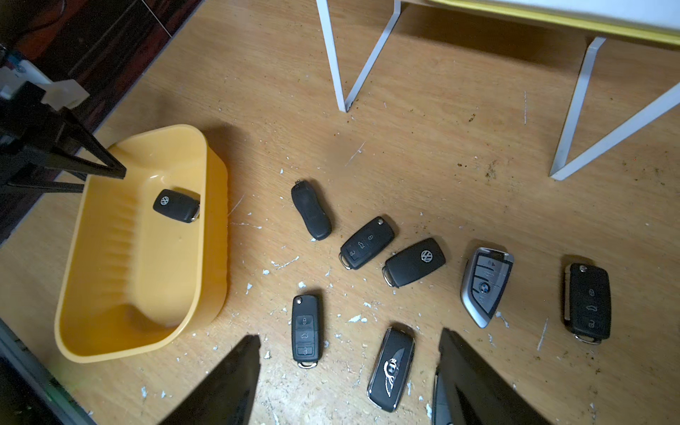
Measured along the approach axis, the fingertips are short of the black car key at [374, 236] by 0.17 m.
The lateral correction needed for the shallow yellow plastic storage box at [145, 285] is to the left.
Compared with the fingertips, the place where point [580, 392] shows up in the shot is lower.
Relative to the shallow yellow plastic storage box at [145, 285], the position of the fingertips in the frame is lower.
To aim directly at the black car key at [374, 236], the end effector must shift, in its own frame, down.
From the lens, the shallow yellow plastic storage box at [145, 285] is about 0.32 m away.
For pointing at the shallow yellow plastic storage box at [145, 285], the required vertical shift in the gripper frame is down.
